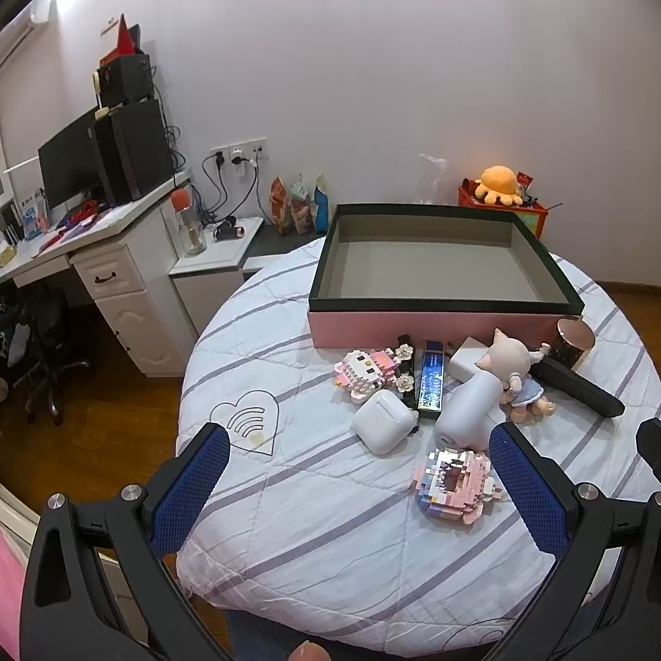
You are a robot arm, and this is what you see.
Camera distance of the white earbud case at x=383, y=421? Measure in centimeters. 23.0 cm
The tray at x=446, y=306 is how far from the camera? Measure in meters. 0.276 m
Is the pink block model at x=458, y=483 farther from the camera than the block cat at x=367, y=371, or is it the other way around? the block cat
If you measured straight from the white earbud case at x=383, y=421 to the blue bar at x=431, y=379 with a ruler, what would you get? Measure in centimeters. 6.5 cm
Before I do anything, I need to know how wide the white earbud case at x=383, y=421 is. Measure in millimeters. 42 mm
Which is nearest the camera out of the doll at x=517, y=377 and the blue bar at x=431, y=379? the doll
